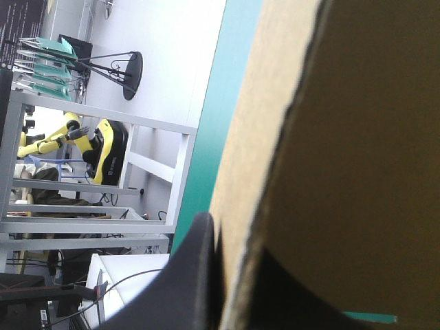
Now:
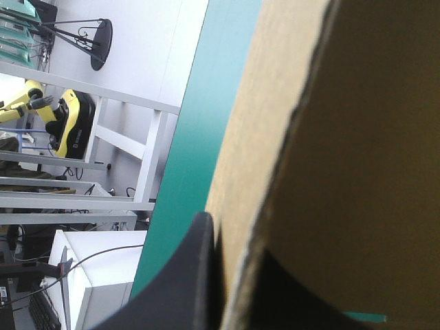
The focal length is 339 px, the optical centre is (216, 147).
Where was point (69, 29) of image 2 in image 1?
[103, 63]
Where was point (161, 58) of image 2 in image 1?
[187, 84]
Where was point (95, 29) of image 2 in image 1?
[127, 61]
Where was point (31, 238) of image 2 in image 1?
[70, 263]
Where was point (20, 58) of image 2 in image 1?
[59, 93]
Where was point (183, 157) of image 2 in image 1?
[201, 173]
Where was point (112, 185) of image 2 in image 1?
[145, 210]
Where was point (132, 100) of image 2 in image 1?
[161, 126]
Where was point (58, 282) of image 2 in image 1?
[95, 304]
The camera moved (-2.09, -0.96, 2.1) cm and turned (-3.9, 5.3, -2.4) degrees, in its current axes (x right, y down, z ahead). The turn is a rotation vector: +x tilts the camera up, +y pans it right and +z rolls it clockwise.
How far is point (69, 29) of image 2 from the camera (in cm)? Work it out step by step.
Same point in image 1: (103, 63)
Lens distortion: small
Corrected for the turn = (103, 63) rotated by (3.9, -5.3, 2.4) degrees = (69, 29)
Parallax in x = 69 - 69 = 0 px, too small to triangulate
Depth by eye ~ 311.6 cm
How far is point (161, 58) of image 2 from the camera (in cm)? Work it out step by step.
Same point in image 1: (187, 84)
Lens distortion: small
Corrected for the turn = (187, 84) rotated by (3.9, -5.3, 2.4) degrees = (158, 57)
Parallax in x = 158 - 161 = -3 px, too small to triangulate
Depth by eye ~ 185.6 cm
